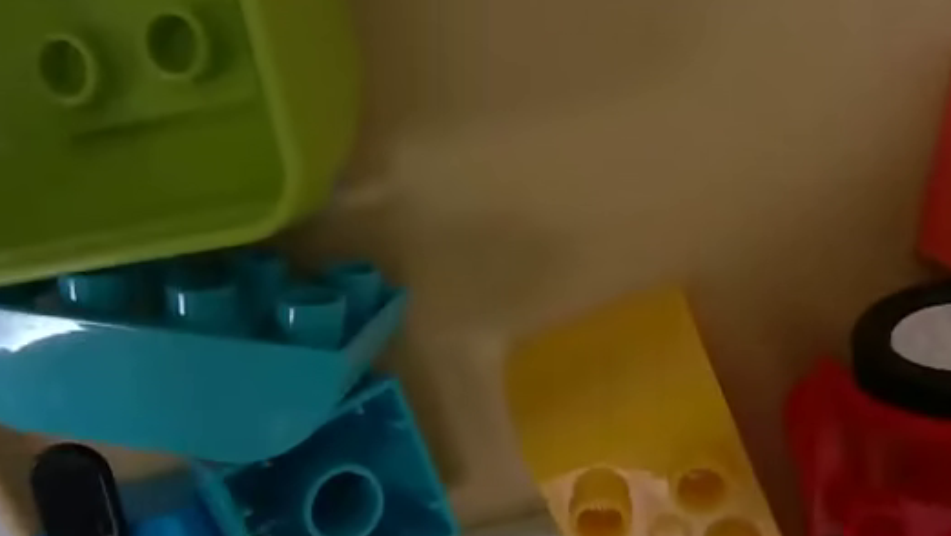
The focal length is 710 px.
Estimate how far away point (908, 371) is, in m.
0.100
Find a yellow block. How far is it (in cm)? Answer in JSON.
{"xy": [629, 442], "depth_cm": 10.8}
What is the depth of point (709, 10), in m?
0.106
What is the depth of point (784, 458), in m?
0.127
